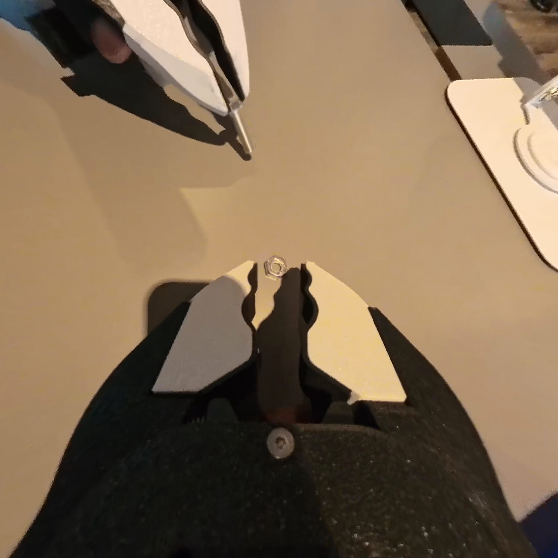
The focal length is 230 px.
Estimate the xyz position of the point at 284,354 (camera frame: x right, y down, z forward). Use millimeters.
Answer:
(3, 46, 144)

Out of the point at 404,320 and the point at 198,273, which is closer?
the point at 198,273

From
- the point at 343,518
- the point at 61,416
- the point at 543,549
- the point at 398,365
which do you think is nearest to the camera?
the point at 343,518

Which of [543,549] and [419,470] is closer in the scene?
[419,470]

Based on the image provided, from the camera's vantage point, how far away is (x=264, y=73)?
0.20 metres

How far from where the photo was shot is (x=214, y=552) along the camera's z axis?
1.42 inches

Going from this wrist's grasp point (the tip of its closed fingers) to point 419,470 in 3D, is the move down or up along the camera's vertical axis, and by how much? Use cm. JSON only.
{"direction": "down", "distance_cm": 4.7}

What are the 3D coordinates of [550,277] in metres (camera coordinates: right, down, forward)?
(0.241, -0.002, 0.208)

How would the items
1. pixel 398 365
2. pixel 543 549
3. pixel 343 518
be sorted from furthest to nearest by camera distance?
pixel 543 549
pixel 398 365
pixel 343 518

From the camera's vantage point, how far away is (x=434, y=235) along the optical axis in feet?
0.64

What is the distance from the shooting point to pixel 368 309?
0.294ft

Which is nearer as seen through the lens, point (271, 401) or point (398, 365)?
point (398, 365)

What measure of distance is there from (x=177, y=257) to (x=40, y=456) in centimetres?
11.3

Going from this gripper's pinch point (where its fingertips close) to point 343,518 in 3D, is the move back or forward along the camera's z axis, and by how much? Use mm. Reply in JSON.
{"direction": "back", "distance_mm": 104}

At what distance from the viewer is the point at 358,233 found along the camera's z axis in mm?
179

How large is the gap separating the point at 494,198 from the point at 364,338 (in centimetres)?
24.6

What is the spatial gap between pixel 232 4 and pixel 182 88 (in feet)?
0.16

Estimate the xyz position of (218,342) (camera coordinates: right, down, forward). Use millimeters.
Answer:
(-20, 20, 75)

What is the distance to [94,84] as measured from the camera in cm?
16.7

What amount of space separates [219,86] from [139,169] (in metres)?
0.07

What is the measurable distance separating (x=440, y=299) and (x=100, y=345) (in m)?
0.23

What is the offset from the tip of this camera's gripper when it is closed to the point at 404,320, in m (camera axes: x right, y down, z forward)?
(0.090, 0.040, 0.024)

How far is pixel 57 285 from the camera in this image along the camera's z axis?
0.422 feet

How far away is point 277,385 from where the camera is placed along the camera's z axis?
0.14 meters

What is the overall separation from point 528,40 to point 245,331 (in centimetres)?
367.7

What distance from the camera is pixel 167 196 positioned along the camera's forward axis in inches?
6.13

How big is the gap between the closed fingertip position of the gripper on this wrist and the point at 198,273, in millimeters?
51
